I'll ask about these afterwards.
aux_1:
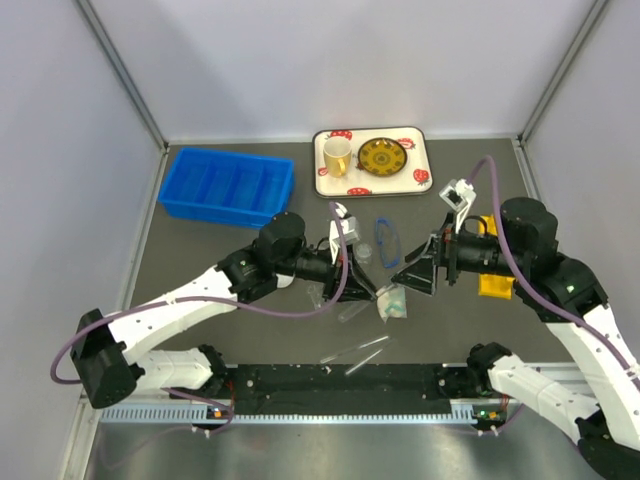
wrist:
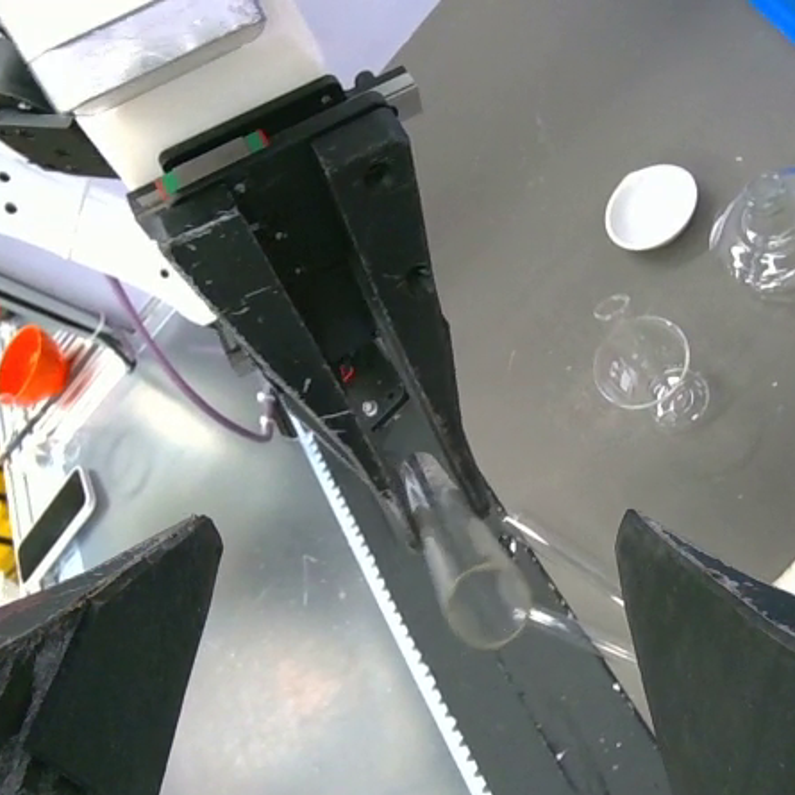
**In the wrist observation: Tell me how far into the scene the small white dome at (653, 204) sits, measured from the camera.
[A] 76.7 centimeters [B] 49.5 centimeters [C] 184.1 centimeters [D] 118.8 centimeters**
[B]

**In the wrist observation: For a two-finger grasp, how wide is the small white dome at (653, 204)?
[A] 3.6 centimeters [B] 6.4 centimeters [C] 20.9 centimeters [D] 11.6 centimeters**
[B]

